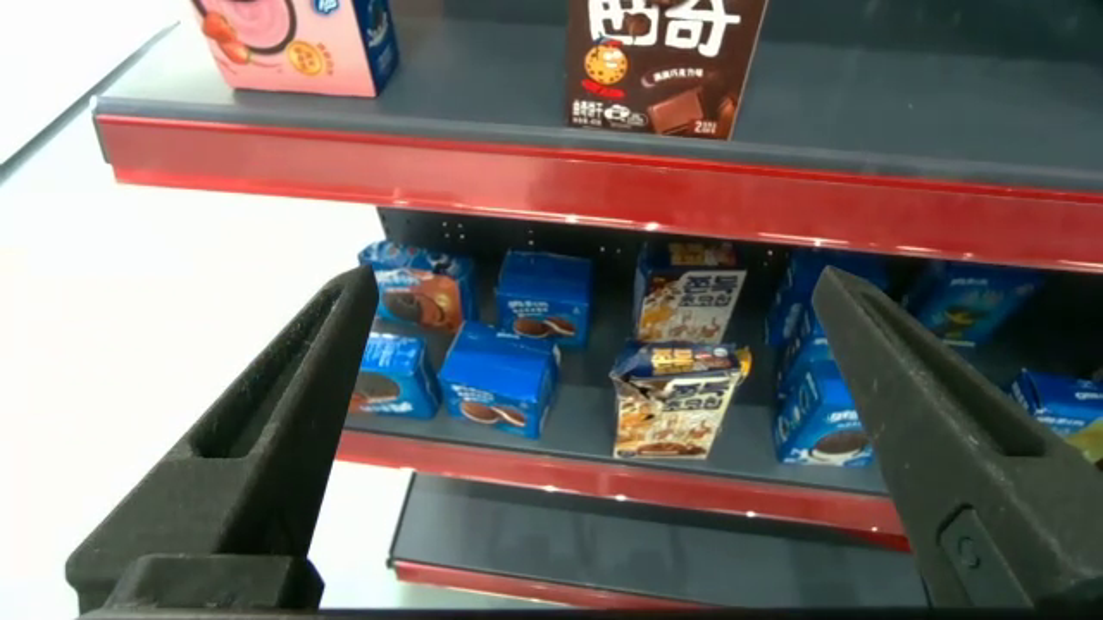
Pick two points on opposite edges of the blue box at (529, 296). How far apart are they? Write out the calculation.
Physical size: about 11.0 cm
Opposite edges: (496, 293), (591, 303)
Apparent size = sqrt((591 - 496)^2 + (303 - 293)^2) = 96 px
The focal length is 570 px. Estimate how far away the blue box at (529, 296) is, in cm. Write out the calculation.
Depth = focal length * physical size / apparent size = 570 * 11.0 / 96 = 65.3 cm
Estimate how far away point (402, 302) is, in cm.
70.7
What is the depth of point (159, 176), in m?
0.346
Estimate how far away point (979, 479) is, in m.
0.078
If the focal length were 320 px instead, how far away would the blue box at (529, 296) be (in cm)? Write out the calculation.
Depth = focal length * physical size / apparent size = 320 * 11.0 / 96 = 36.7 cm
